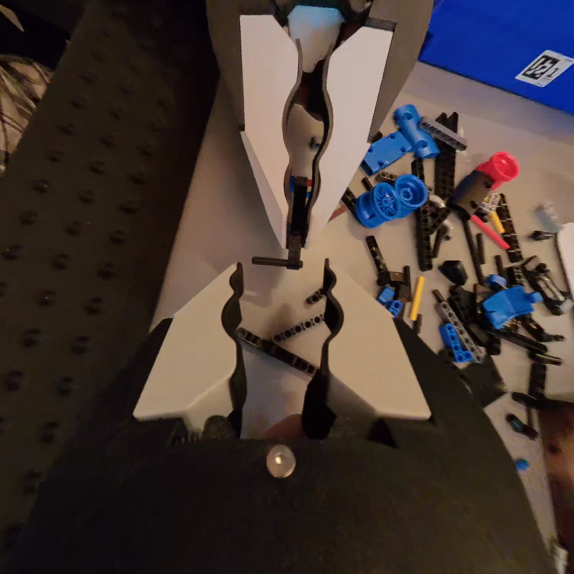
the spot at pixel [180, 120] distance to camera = 18 centimeters
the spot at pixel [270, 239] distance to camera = 19 centimeters
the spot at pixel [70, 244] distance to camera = 14 centimeters
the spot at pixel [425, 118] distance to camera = 24 centimeters
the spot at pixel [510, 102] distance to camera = 31 centimeters
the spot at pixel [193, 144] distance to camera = 19 centimeters
